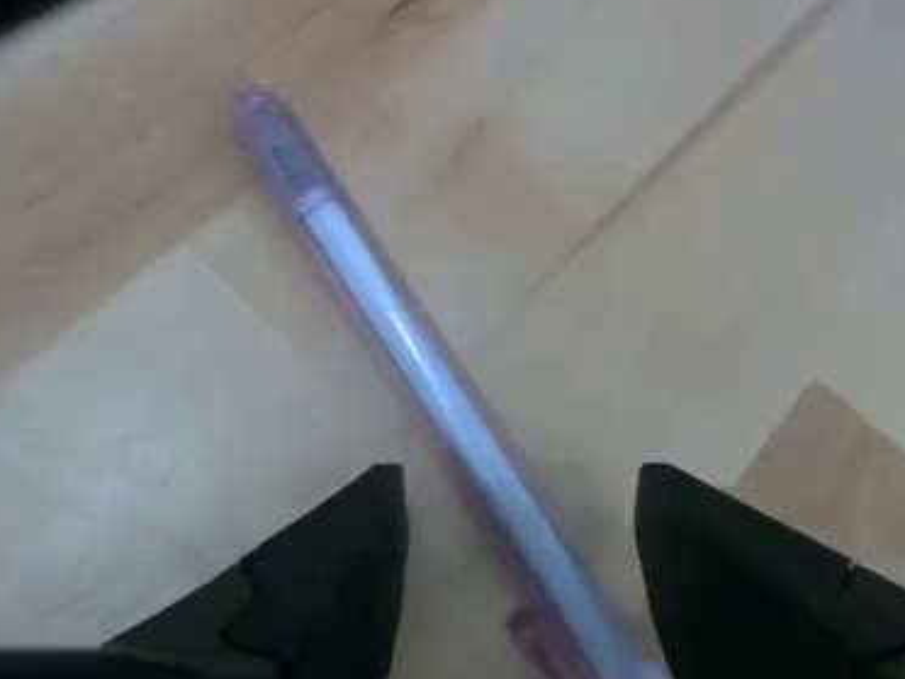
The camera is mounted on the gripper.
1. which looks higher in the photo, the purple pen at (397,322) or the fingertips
the purple pen at (397,322)
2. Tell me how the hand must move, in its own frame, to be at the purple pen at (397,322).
left by 1.8 cm, then up by 2.2 cm, then forward by 1.6 cm
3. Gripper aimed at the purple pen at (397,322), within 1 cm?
no
